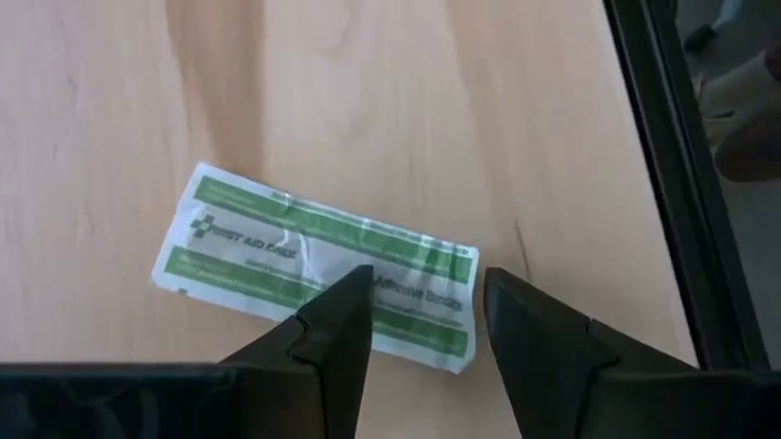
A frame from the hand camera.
> Should the robot move its gripper left or right to get away from the narrow green-and-white strip packet near <310, 265>?
Right
> In this photo, which way must the black frame rail near <671, 183> travel vertically to reach the narrow green-and-white strip packet near <310, 265>: up or down?
Down
> Seen in the photo, is the narrow green-and-white strip packet near <310, 265> positioned left or right of the black frame rail near <671, 183>?
Left
